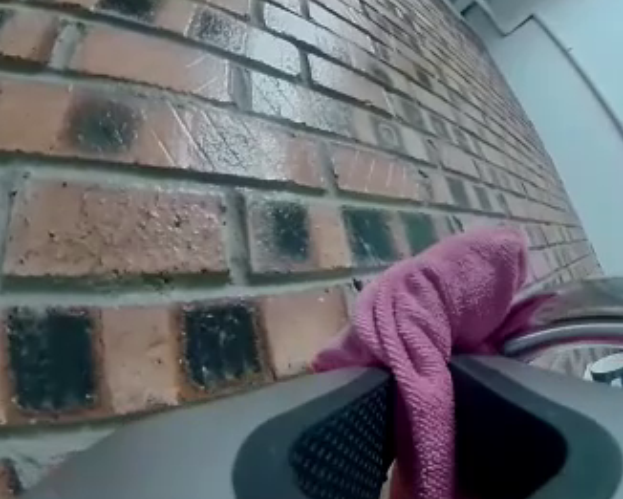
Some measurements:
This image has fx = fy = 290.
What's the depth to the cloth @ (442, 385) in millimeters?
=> I'd say 92 millimeters.
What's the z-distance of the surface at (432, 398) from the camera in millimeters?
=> Approximately 92 millimeters.
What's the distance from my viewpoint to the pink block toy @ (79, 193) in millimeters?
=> No pink block toy in view, so I can't say.
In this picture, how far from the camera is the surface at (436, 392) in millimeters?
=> The camera is 92 millimeters from the surface at (436, 392).
